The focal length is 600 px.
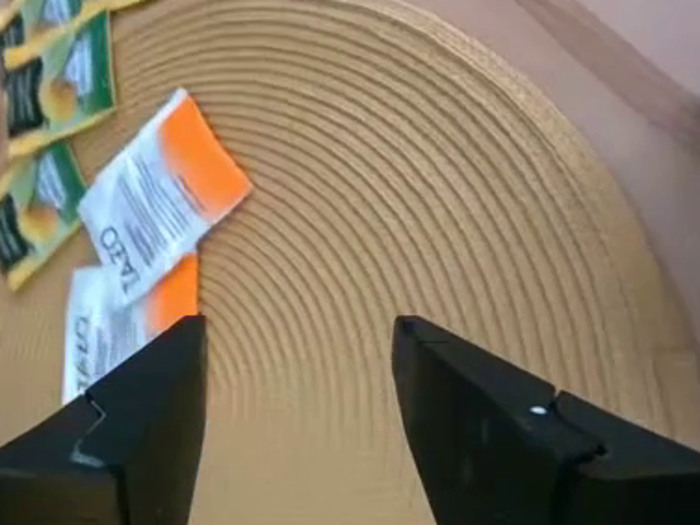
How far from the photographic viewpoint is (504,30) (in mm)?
208

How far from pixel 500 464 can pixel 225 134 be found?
20.2cm

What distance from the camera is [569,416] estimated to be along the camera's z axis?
0.245ft

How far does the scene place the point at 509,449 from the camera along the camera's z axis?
0.244 feet

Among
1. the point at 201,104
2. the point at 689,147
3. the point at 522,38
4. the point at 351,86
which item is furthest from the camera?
the point at 201,104

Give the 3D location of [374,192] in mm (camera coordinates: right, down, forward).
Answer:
(8, -25, 220)

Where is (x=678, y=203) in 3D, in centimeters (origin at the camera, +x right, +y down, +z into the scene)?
(9.0, -1.7, 18.3)

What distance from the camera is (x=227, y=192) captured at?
0.240m

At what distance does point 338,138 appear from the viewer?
0.743 ft

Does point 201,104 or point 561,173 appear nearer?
point 561,173

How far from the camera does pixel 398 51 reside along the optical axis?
221mm

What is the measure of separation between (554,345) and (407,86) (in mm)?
100

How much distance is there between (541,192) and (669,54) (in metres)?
0.051

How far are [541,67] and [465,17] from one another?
3.3cm

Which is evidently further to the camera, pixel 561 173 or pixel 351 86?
pixel 351 86

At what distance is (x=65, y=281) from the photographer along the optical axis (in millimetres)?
279

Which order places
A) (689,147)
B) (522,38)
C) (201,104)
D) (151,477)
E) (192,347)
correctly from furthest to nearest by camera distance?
(201,104) > (522,38) > (689,147) > (192,347) > (151,477)

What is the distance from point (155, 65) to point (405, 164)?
0.136m

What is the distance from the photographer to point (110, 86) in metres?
0.277

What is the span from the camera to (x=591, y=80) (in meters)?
0.195

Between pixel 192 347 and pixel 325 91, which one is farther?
pixel 325 91

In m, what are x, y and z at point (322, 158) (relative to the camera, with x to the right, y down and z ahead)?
(-0.011, -0.039, 0.229)

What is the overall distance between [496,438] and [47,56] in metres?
0.311
